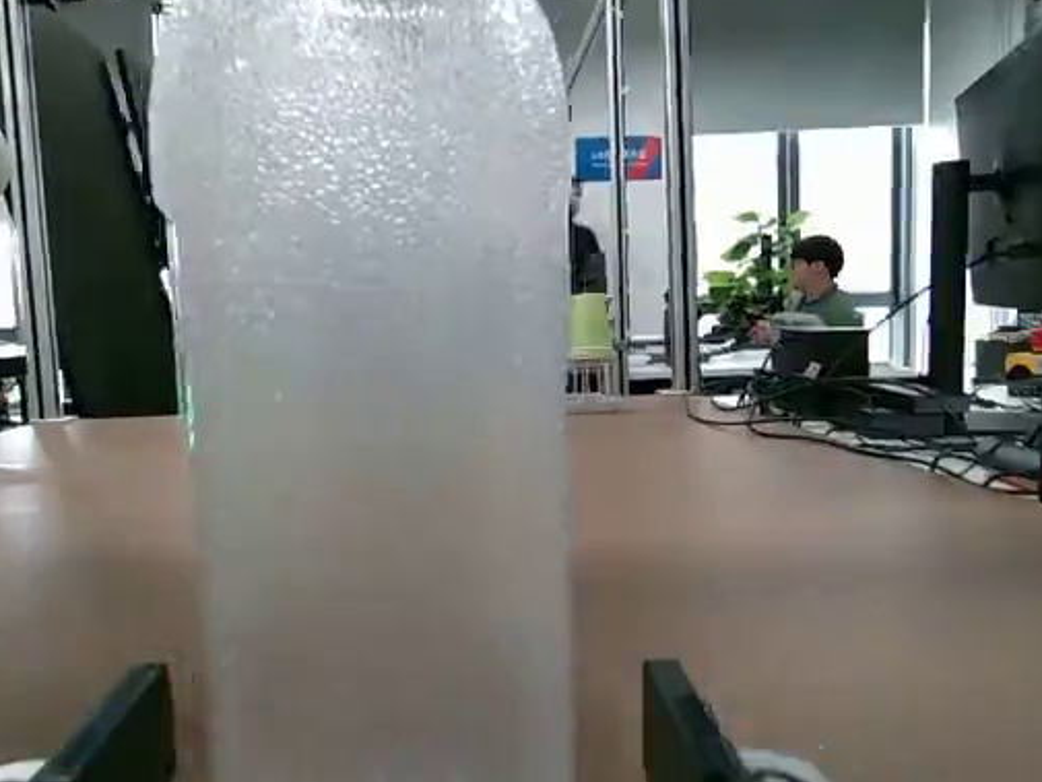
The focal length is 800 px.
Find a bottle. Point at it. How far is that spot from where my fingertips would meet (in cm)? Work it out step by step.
Where the fingertips would meet: pixel (415, 669), depth ≈ 15.6 cm
Bottle: pixel (378, 388), depth ≈ 10.8 cm
Forward = object depth − fingertip depth = 10.8 − 15.6 = -4.8 cm
Right of the fingertips ≈ -0.2 cm
Down from the fingertips ≈ -5.5 cm
Straight-line distance = √(forward² + right² + down²) = √((-4.8)² + (-0.2)² + (-5.5)²) = 7.3 cm
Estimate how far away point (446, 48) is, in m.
0.109
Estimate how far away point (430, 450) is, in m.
0.110
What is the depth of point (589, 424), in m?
1.130
